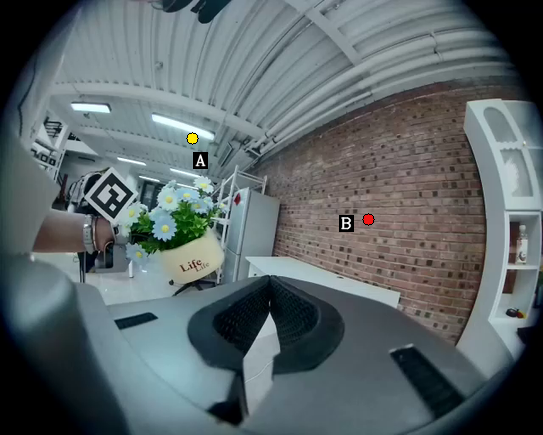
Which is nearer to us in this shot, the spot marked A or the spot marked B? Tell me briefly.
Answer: The closer one is the spot marked B.
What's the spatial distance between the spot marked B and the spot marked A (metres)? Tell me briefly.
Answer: Around 3.74m.
